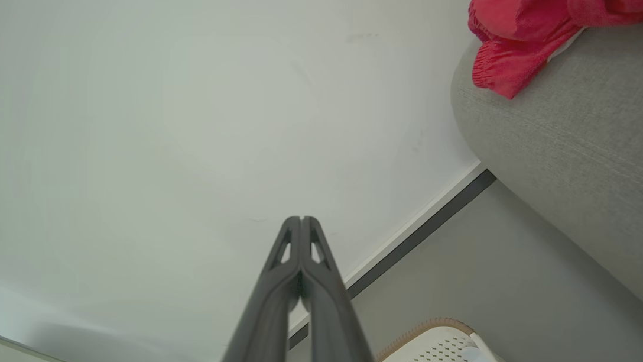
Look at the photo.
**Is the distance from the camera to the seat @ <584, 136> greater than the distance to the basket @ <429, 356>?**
No

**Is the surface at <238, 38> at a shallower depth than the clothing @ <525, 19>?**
No

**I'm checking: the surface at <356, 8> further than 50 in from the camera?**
No

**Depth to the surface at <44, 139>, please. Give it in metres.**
About 0.540 m.

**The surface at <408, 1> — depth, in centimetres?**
Around 49.5 cm.

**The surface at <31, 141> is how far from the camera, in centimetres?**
Estimated at 53.9 cm.

